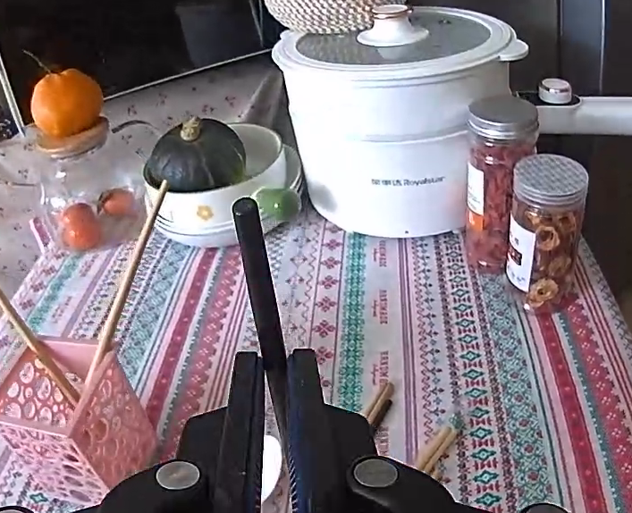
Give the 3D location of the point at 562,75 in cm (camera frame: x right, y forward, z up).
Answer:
(30.4, 59.9, 21.5)

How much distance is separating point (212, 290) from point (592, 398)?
1.120 feet

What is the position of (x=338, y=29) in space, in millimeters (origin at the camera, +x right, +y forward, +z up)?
(24, 512, 224)

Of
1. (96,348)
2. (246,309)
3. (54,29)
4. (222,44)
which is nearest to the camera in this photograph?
(96,348)

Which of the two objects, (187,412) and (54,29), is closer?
(187,412)

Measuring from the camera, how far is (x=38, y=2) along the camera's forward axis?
1.774 feet

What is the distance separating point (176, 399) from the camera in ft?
1.334

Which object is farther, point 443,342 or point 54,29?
point 54,29

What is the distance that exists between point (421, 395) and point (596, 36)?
43.9 cm

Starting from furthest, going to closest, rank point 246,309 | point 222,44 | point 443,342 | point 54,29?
point 222,44 → point 54,29 → point 246,309 → point 443,342

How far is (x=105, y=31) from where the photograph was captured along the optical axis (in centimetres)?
60.2

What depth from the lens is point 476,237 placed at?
46.5 cm

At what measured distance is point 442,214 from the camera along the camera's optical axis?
0.496 metres

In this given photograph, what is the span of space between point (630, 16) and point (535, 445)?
1.613 feet

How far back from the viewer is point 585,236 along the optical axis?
0.673 meters

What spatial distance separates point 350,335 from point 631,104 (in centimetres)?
36.4

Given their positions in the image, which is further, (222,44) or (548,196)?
(222,44)

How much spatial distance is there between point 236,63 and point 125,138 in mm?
227

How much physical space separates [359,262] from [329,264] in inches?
1.12

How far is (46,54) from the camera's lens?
22.83 inches

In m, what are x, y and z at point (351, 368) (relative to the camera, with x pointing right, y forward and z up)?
(0.028, 0.415, -0.086)

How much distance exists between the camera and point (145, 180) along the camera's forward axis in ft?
1.773

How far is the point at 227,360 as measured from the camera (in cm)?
43.6
